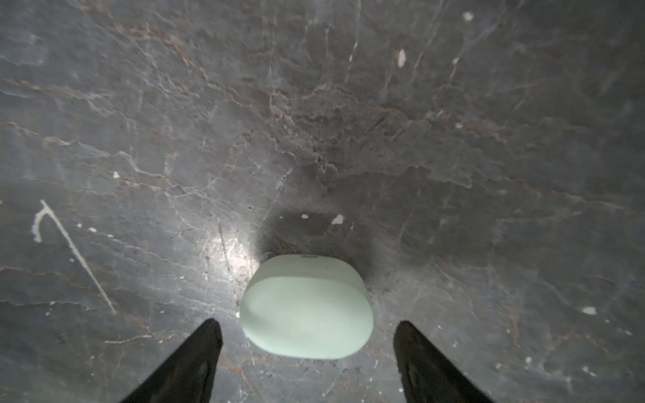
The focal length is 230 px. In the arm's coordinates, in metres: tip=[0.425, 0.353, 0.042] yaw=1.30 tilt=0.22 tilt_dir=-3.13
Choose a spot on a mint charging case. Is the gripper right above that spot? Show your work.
Mint charging case: at (306, 314)
Going straight down, the gripper lands at: (307, 321)
Gap right in the picture ≈ -0.001 m
Gap up in the picture ≈ 0.003 m
Picture right, in the arm's axes = (cos(yaw), sin(yaw)) = (cos(1.30), sin(1.30)) = (0.267, 0.964)
Picture up, in the arm's axes = (-sin(yaw), cos(yaw)) = (-0.964, 0.267)
Move = gap right × picture right + gap up × picture up = -0.001 × (0.267, 0.964) + 0.003 × (-0.964, 0.267) = (-0.003, 0.000) m
Target = tip + move = (0.425, 0.353) + (-0.003, 0.000) = (0.422, 0.353) m
Length of the move = √((-0.003)² + 0.000²) = 0.003 m
Lined up (within 0.02 m)? 0.003 < 0.02, so yes
